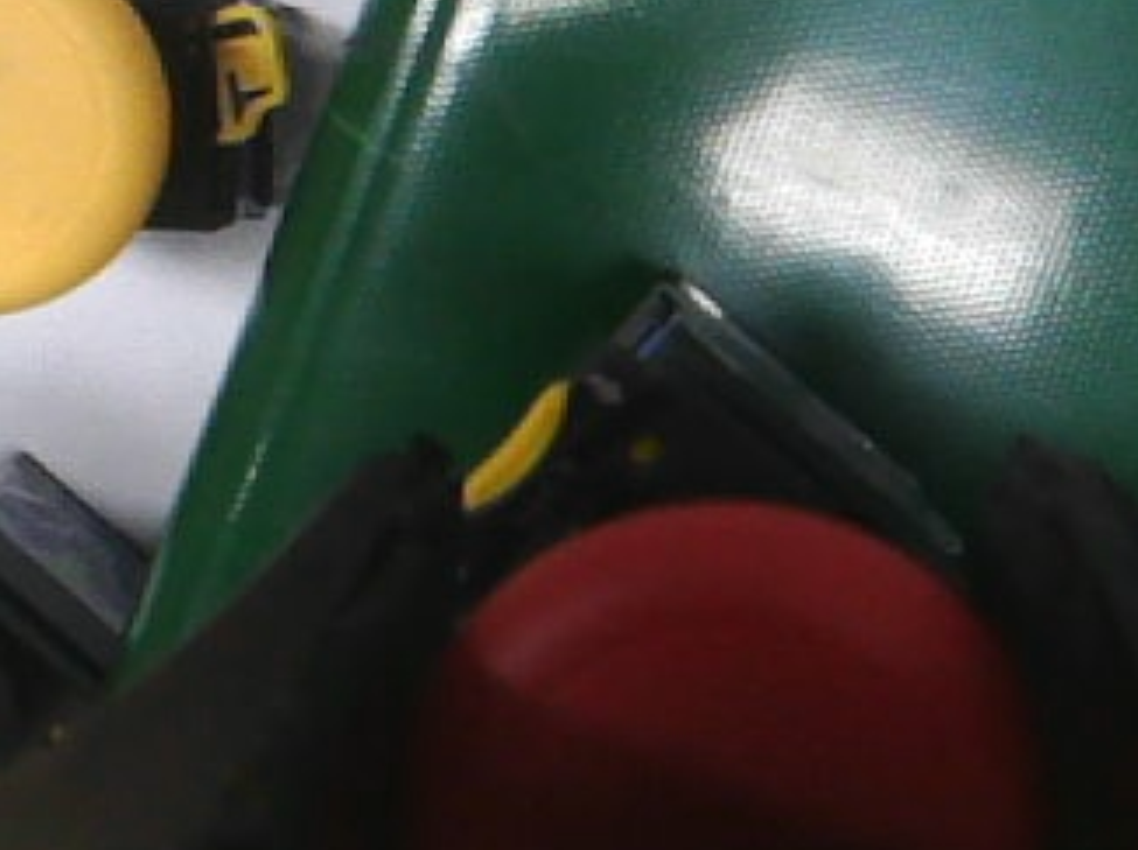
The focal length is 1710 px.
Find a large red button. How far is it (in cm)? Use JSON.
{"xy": [726, 781], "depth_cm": 10.0}
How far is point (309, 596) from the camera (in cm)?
10.0
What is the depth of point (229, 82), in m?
0.20
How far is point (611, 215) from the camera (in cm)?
17.1
